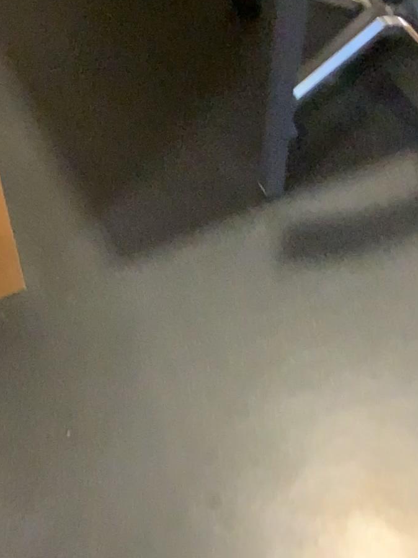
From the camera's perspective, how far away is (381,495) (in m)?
1.30

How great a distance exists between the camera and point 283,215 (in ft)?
5.07

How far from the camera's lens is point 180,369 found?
140 cm

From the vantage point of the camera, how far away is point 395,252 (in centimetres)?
151

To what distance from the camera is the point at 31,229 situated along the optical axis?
60.0 inches

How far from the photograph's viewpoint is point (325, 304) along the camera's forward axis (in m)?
1.46

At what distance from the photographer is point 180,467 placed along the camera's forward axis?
131 cm

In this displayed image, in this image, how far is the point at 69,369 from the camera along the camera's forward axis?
139 centimetres

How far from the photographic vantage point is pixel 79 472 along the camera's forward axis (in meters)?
1.31
